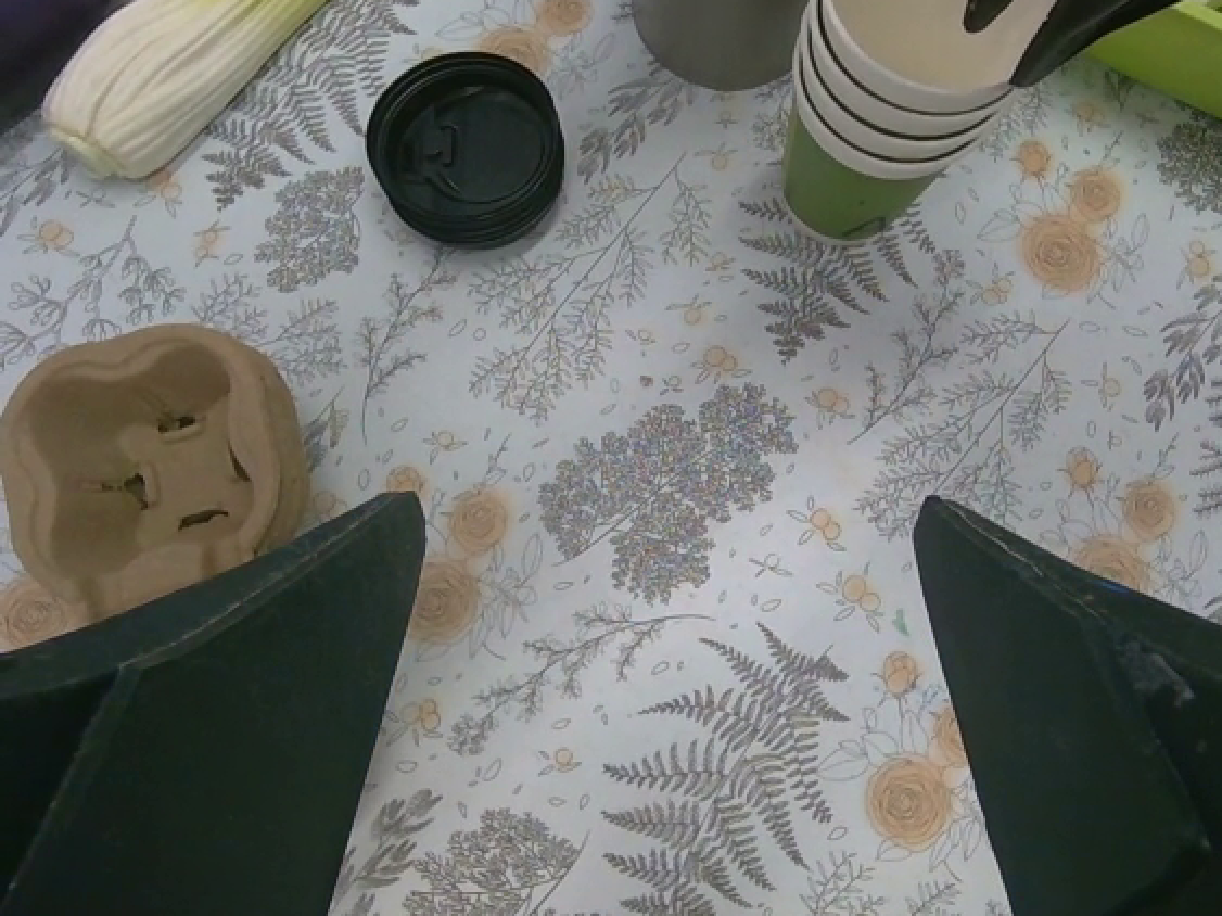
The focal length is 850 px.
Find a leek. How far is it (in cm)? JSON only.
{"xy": [161, 68], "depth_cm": 41.0}
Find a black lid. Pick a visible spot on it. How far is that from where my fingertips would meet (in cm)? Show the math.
Where the fingertips would meet: at (669, 517), depth ≈ 14.9 cm
Black lid: at (465, 140), depth ≈ 41.9 cm
Forward = object depth − fingertip depth = 41.9 − 14.9 = 27.0 cm
Right of the fingertips ≈ -10.3 cm
Down from the fingertips ≈ -15.3 cm
Distance = √(forward² + right² + down²) = √(27.0² + (-10.3)² + (-15.3)²) = 32.7 cm
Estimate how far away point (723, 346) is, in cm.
43.3
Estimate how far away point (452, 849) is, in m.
0.38
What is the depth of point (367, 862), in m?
0.37
